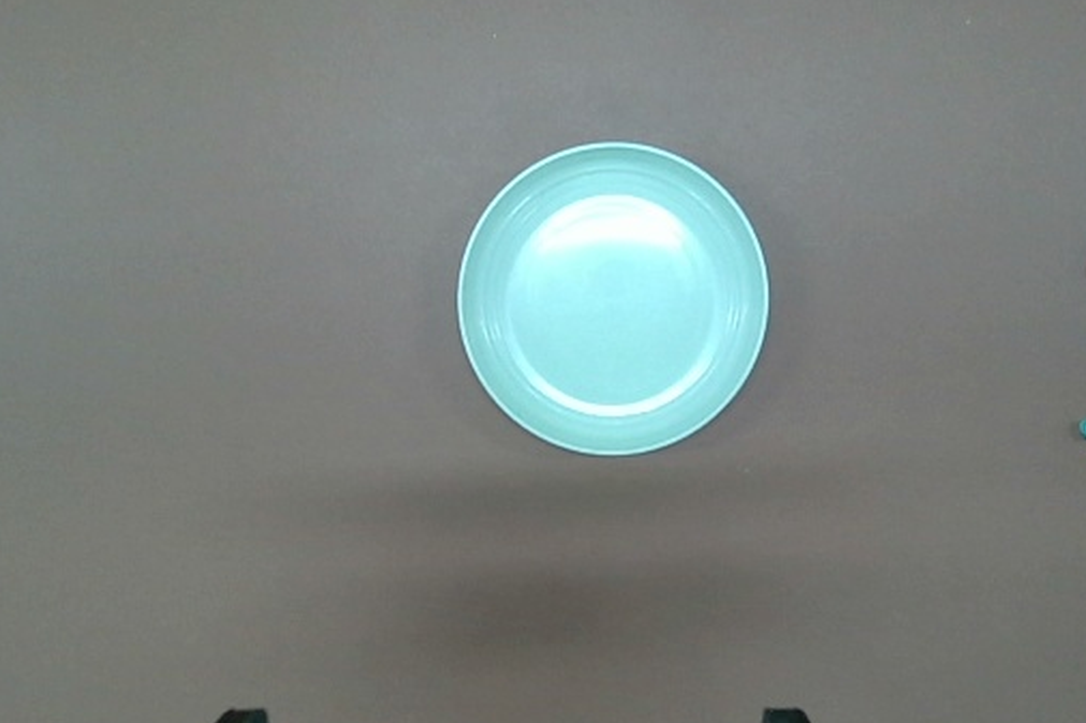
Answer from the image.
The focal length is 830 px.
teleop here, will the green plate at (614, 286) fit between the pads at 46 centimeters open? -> Yep.
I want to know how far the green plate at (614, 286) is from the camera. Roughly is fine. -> Around 55 centimeters.
